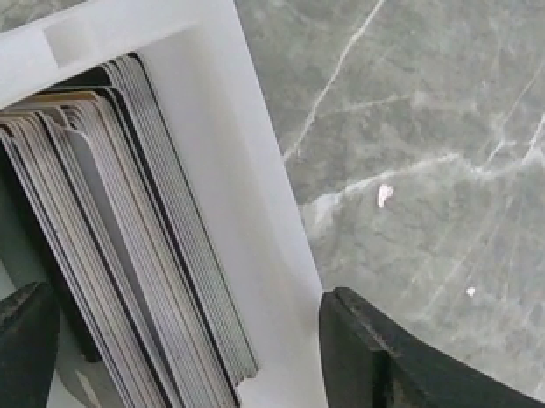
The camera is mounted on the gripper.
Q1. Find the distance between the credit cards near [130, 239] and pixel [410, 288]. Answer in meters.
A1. 0.178

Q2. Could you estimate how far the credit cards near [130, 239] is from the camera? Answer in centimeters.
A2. 14.3

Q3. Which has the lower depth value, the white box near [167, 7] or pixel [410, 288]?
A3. white box near [167, 7]

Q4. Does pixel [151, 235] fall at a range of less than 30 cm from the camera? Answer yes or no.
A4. Yes

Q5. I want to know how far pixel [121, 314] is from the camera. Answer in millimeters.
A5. 147

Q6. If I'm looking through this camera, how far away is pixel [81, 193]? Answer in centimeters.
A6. 13.8

